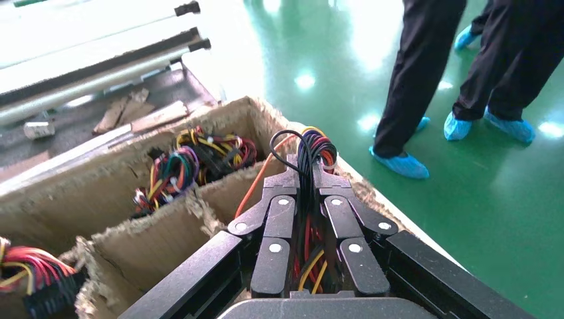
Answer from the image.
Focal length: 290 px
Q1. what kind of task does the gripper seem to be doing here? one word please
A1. picking

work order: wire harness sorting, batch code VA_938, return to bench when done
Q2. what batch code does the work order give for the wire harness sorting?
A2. the batch code is VA_938.

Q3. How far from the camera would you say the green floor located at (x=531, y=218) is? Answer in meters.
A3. 1.19

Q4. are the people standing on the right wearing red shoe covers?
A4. no, the shoe covers they're wearing are blue.

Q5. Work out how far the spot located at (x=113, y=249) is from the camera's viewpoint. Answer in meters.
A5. 0.24

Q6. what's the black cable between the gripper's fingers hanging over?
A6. it's hanging over a worn cardboard box with compartments.

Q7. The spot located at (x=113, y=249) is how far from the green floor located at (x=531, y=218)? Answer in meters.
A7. 1.52

